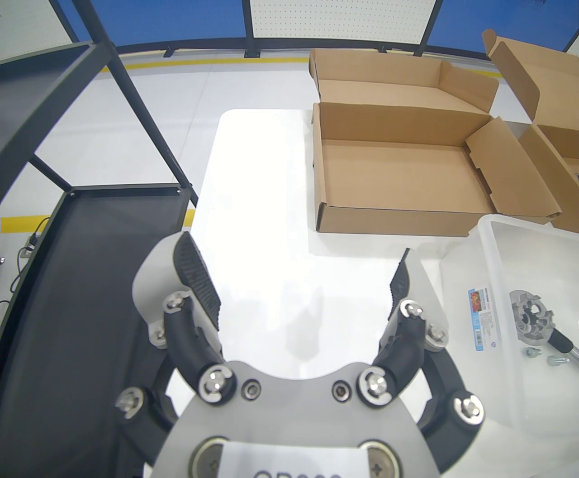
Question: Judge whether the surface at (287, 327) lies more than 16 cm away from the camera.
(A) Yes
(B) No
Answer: A

